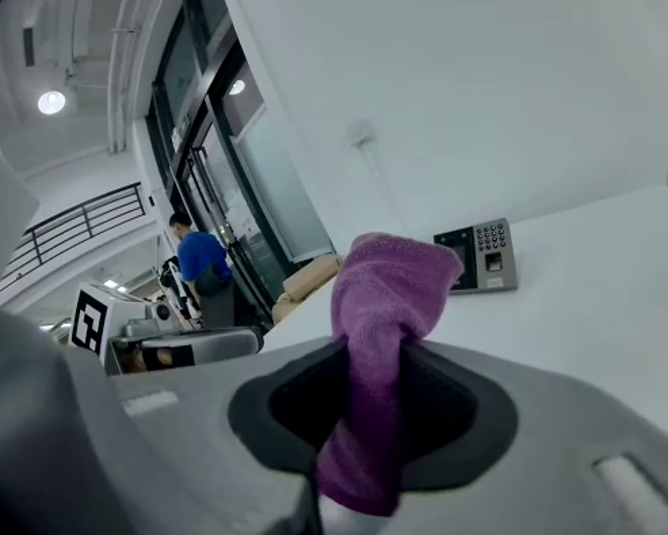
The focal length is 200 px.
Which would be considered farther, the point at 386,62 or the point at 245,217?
the point at 245,217

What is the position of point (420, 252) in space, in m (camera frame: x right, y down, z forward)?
(0.047, -0.007, 0.104)

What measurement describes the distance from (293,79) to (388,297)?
43.60 inches

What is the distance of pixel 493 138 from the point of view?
447 millimetres

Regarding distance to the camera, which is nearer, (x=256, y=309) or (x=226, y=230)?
(x=226, y=230)

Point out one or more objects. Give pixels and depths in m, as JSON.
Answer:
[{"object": "cloth", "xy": [388, 282], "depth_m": 0.103}]

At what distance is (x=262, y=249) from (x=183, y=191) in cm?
196.4

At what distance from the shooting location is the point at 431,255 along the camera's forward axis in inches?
4.06

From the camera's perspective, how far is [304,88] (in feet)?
2.386

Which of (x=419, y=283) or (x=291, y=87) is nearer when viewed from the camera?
(x=419, y=283)

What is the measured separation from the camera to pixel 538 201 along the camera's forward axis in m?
0.446

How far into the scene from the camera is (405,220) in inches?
30.33

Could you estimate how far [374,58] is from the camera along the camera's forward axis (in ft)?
1.688

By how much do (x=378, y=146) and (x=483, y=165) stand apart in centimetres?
39.2

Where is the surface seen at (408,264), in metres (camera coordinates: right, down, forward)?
(0.039, -0.001, 0.103)

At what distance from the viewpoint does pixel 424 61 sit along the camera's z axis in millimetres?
434

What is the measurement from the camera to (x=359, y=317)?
0.102 metres

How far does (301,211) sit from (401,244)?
1550 mm
